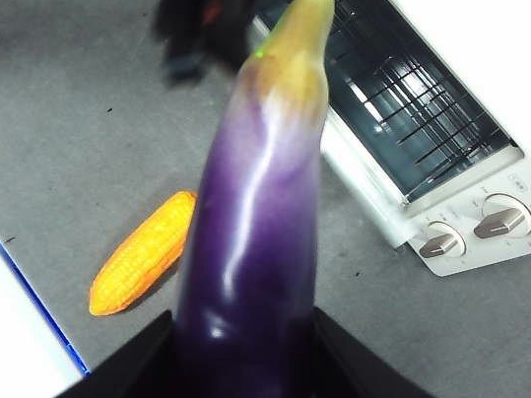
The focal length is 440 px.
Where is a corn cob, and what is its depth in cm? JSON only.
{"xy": [143, 253], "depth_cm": 38.6}
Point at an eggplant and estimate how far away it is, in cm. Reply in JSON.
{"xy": [256, 247], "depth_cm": 9.5}
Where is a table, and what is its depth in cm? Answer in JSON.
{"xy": [44, 110], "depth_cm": 44.6}
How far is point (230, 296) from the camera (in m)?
0.094
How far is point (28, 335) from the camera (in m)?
0.386
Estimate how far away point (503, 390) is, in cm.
44.2
